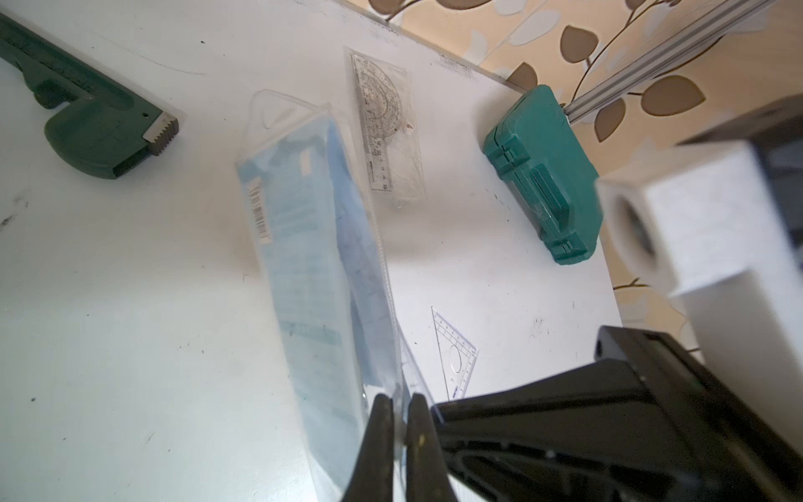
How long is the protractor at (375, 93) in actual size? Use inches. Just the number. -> 3.8
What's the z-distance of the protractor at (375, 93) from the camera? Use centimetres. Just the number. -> 34.3
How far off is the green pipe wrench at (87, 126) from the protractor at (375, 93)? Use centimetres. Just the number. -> 25.9
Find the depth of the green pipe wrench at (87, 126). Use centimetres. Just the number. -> 17.6
